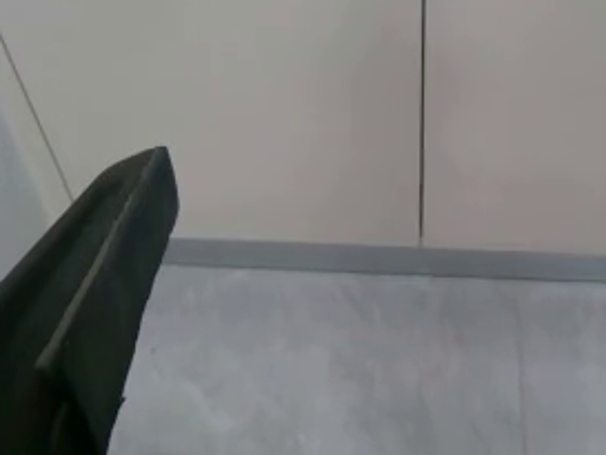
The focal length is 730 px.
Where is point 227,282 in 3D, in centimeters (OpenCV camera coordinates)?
(-10.3, 7.6, 104.8)

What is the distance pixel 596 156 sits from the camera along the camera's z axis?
74.0 centimetres

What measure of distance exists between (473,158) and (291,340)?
1.174ft

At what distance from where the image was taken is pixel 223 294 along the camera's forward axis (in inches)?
40.77

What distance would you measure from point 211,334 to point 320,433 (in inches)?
8.35

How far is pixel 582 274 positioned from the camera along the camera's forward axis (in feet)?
3.17

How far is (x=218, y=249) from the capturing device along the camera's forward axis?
104.0 centimetres

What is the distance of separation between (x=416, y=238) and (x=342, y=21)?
1.019ft

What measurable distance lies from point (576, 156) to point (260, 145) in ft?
1.12

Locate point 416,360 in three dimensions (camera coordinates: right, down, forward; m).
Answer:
(0.146, 0.169, 0.922)

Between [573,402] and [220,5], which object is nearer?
[220,5]

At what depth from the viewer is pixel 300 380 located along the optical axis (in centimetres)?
92.2

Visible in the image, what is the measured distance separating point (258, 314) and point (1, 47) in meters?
0.46

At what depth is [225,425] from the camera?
0.89m

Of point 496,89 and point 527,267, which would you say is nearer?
point 496,89

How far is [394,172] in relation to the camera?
80.0 centimetres

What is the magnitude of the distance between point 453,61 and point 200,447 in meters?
0.53

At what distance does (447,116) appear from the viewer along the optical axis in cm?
73.2

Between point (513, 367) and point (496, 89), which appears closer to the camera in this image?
point (496, 89)

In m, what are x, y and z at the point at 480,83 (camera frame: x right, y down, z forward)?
(0.175, -0.143, 0.694)

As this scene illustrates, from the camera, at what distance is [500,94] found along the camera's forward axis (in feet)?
2.30
